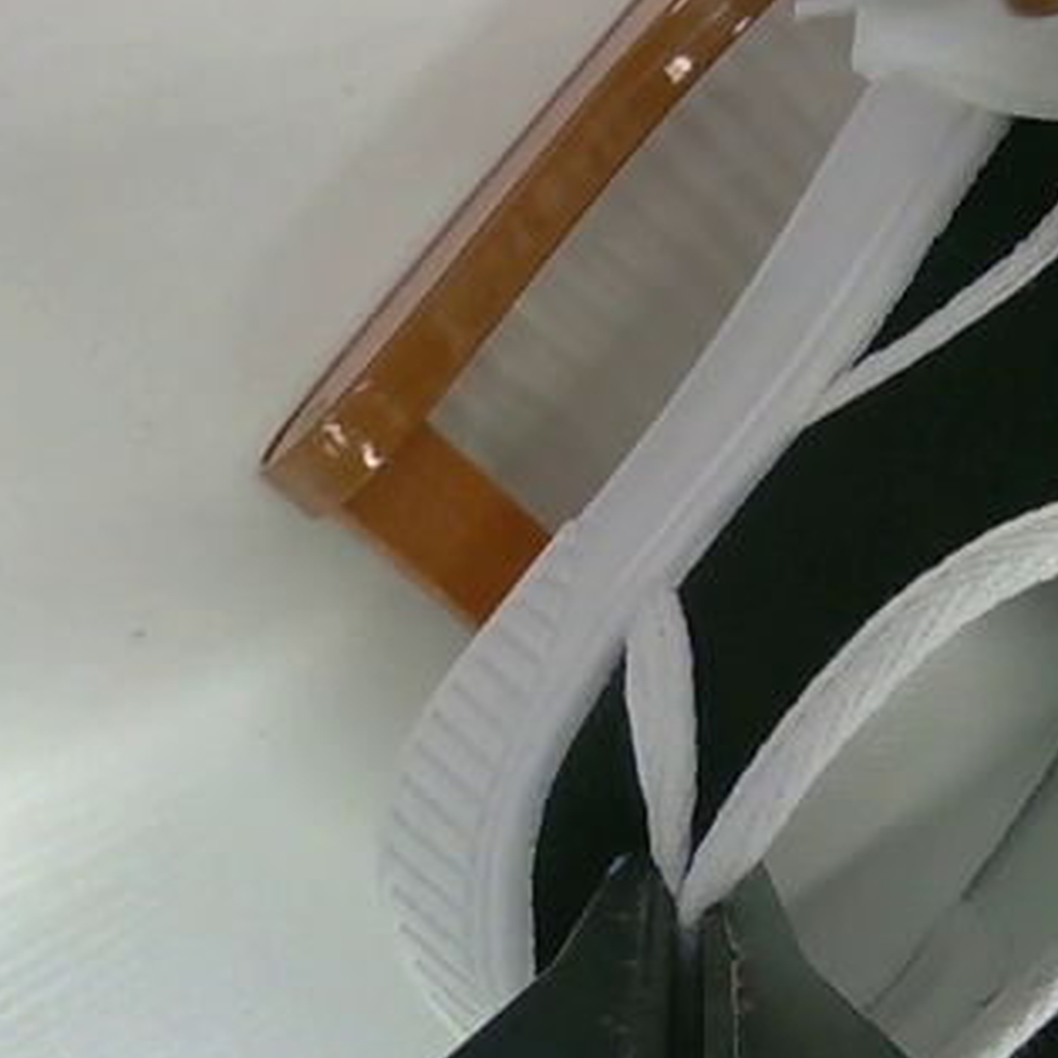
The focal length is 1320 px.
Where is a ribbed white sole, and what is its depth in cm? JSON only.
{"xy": [496, 732], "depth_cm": 14.9}
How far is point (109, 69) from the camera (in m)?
0.203
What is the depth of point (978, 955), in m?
0.167
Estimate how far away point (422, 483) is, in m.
0.206
